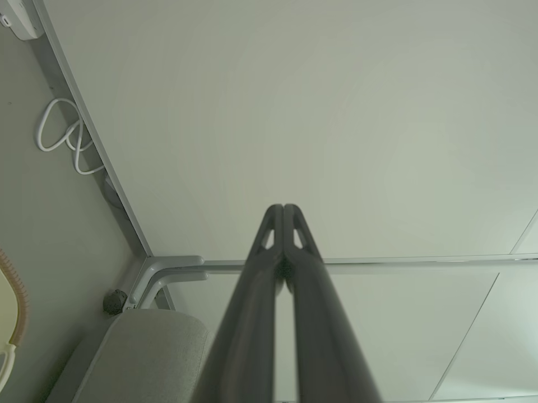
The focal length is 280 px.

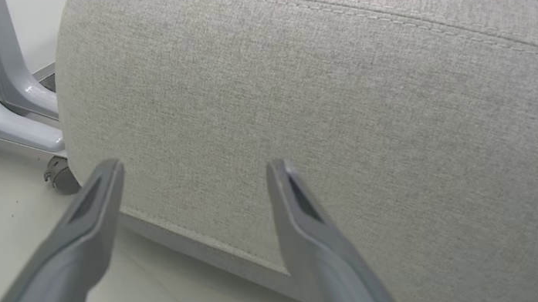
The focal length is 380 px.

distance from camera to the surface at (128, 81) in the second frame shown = 10.5 in
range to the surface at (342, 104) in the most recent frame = 9.3 in
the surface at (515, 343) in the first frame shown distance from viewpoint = 42.9 in
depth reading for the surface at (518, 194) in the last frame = 9.3 in
